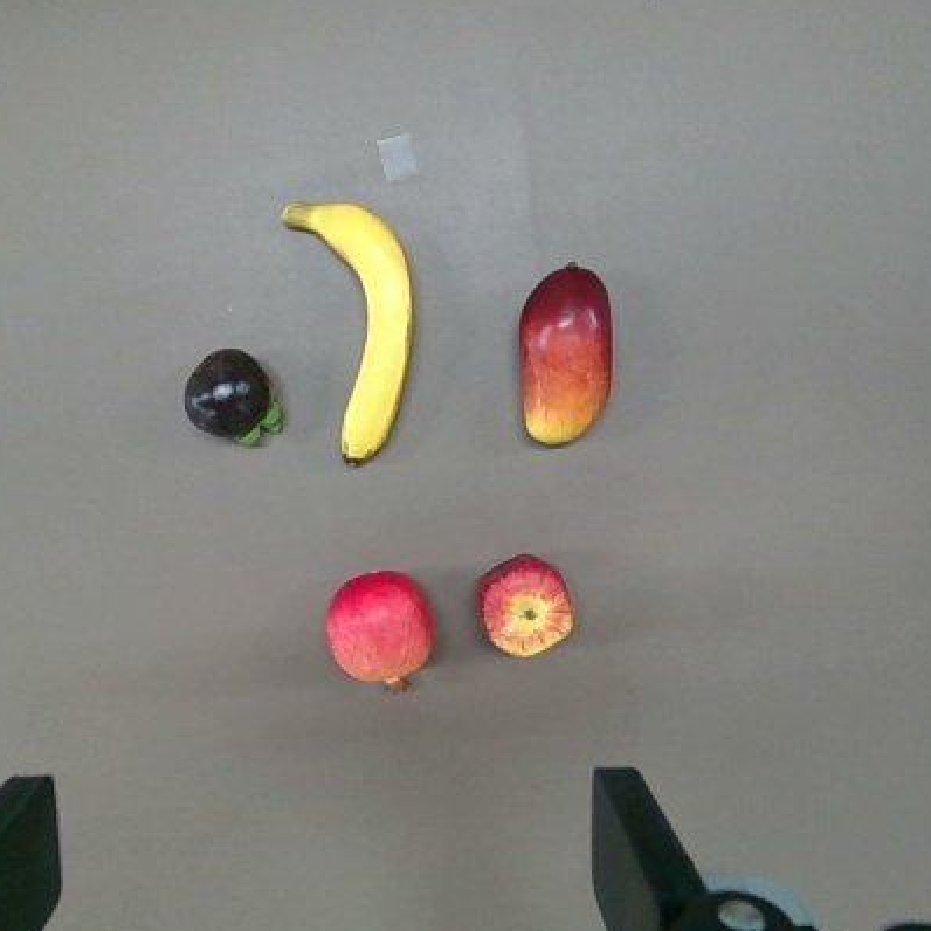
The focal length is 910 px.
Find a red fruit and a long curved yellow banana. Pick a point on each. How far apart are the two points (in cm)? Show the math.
Red fruit: pixel (377, 625), depth: about 61.9 cm
Long curved yellow banana: pixel (352, 230), depth: about 63.4 cm
Offset in the image plane: about 27.4 cm
Depth offset = 63.4 - 61.9 = 1.5 cm
Straight-line distance = sqrt(offset in the image plane^2 + depth offset^2) = sqrt(27.4^2 + 1.5^2) = 27.4 cm
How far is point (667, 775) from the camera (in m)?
0.685
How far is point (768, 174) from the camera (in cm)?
63.9
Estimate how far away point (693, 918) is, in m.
0.108
